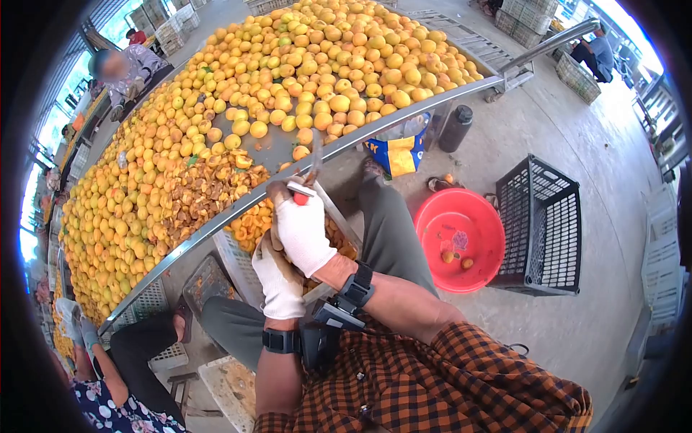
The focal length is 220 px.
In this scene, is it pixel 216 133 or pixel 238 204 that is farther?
pixel 216 133

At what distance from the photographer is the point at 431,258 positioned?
82.8cm

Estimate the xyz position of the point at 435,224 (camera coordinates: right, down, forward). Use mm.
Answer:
(307, 33, 847)

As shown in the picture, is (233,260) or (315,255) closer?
(315,255)

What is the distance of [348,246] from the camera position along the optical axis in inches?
27.15

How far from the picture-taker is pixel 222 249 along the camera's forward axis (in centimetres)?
56.5

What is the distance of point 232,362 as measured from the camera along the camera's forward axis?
0.690 metres

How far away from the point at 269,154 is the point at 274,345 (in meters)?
0.421

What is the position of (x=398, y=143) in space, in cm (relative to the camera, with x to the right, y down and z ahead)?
(14.0, -25.5, 74.4)

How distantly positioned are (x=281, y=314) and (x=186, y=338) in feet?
3.079

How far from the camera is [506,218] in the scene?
782 millimetres

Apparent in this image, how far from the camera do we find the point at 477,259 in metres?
0.806

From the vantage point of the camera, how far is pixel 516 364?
0.128 metres

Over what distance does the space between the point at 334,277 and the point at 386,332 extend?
185 mm

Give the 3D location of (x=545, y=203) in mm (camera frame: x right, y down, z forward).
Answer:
(990, -66, 863)

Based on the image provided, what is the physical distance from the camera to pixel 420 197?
2.986ft

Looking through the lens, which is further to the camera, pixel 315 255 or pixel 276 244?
pixel 276 244

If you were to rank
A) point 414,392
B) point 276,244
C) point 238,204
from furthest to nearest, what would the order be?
1. point 238,204
2. point 276,244
3. point 414,392

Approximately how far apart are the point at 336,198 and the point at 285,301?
0.656m

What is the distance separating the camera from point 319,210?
11.02 inches

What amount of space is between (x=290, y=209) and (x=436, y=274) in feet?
2.309

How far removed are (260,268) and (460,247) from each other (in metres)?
0.789

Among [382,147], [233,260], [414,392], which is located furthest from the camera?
[382,147]
